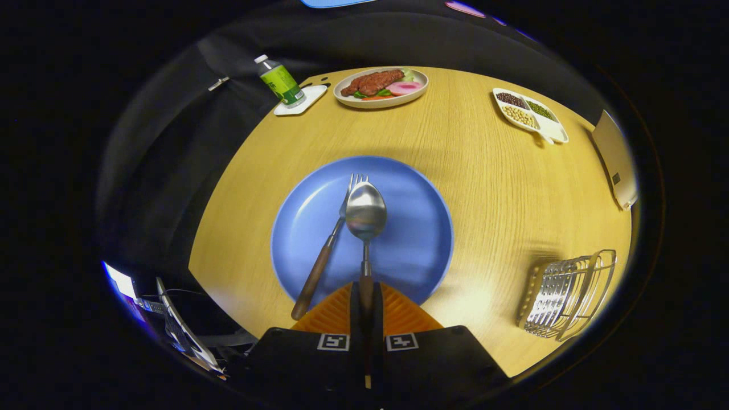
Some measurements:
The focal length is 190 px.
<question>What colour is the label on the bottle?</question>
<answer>The bottle's label is green.</answer>
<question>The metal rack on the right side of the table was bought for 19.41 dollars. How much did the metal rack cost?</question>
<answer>19.41 dollars</answer>
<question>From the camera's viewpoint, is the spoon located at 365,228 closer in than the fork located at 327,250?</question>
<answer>yes</answer>
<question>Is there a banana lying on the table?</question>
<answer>No, there isn't.</answer>
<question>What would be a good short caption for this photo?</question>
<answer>Robot gripper over a table setting</answer>
